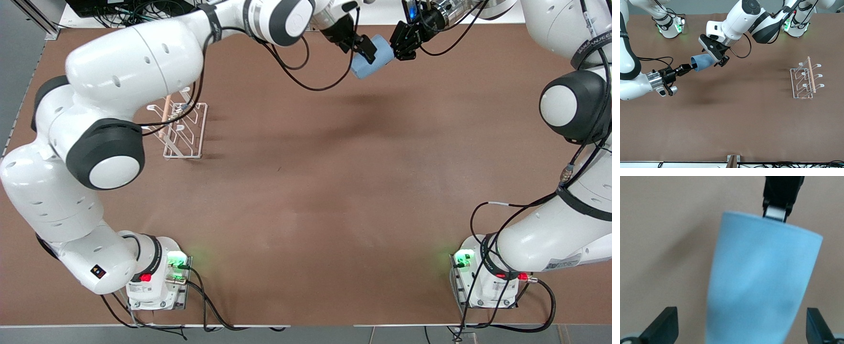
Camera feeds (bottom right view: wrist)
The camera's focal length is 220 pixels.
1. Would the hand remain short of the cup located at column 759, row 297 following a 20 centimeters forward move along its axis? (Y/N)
N
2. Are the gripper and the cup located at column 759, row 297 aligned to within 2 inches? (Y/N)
Y
